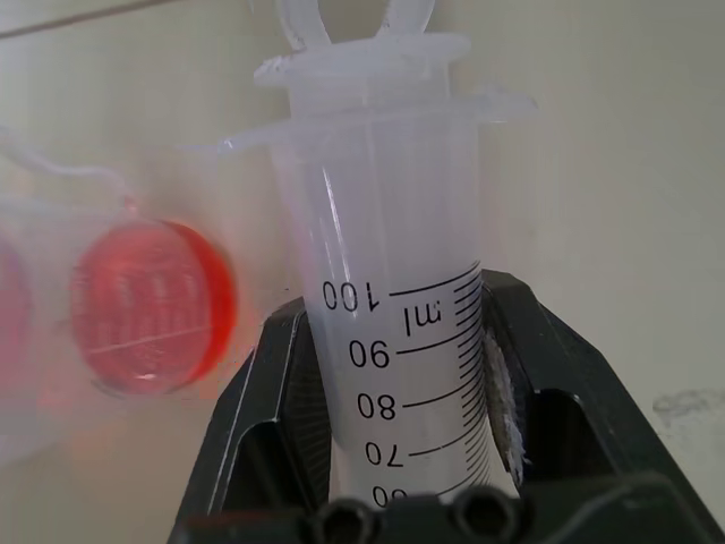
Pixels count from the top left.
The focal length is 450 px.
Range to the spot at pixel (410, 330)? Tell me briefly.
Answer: Roughly 71mm.
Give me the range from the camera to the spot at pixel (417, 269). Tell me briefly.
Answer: 70mm from the camera.
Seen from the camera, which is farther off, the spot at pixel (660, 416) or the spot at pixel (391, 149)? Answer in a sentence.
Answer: The spot at pixel (660, 416) lies farther out.
